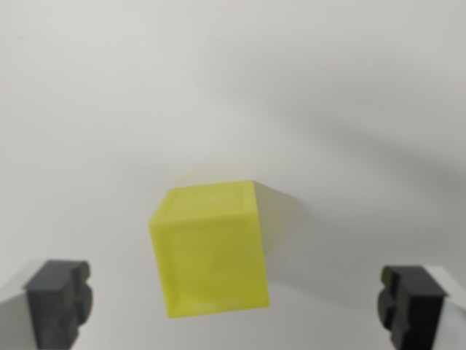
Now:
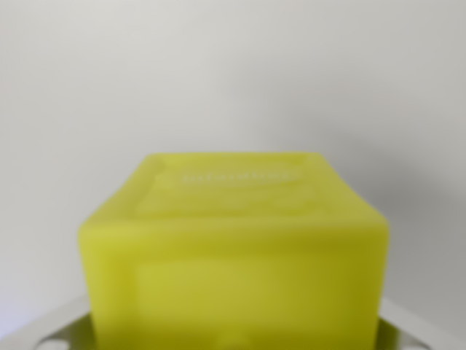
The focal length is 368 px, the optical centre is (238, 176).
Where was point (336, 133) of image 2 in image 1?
[357, 213]
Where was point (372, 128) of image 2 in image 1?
[407, 201]
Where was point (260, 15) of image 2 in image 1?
[227, 66]
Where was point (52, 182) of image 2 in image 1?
out of view
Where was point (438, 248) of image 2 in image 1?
out of view
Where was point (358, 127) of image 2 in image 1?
[387, 201]
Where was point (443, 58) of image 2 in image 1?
out of view
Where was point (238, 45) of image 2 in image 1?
[201, 111]
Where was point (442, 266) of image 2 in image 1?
out of view
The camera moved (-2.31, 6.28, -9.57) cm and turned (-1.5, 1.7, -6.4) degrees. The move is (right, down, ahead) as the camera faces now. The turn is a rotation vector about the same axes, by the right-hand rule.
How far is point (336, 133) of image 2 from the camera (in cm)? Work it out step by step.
Same point in image 1: (357, 213)
Lens distortion: small
Corrected for the turn = (357, 213) rotated by (1.5, -1.7, 6.4) degrees = (341, 215)
Disparity in y = 215 - 133 = 82 px
Pixels from centre = 215 - 176 = 39 px
Depth = (focal length × move down - pixels from centre × move ahead) / disparity = (368 × 6.28 - 39 × (-9.57)) / 82 = (2311.04 - (-373.23)) / 82 = 2684.27 / 82 = 32.7 cm
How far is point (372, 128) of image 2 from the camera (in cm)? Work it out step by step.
Same point in image 1: (407, 201)
Lens distortion: small
Corrected for the turn = (407, 201) rotated by (1.5, -1.7, 6.4) degrees = (390, 209)
Disparity in y = 209 - 128 = 81 px
Pixels from centre = 209 - 176 = 33 px
Depth = (focal length × move down - pixels from centre × move ahead) / disparity = (368 × 6.28 - 33 × (-9.57)) / 81 = (2311.04 - (-315.81)) / 81 = 2626.85 / 81 = 32.4 cm
